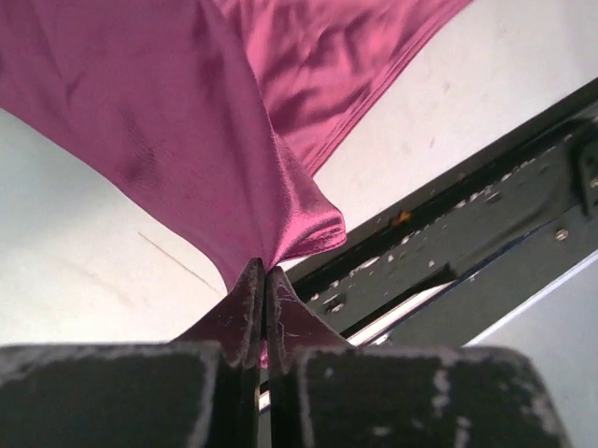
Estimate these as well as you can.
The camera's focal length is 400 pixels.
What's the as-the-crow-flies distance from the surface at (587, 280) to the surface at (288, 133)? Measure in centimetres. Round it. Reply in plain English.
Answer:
Roughly 33 cm.
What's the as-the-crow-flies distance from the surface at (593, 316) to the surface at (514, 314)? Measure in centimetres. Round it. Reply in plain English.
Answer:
Roughly 11 cm.
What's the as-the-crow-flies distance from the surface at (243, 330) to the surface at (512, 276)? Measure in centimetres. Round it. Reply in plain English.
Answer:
Roughly 33 cm.
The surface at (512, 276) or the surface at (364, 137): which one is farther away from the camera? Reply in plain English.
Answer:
Farther: the surface at (512, 276)
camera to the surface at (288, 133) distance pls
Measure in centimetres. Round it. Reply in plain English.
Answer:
Maybe 25 cm.
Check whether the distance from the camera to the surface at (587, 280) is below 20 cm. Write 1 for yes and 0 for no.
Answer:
0
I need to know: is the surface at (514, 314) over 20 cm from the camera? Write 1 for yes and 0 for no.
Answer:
1
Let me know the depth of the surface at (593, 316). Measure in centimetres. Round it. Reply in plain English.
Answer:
It's 41 cm away.
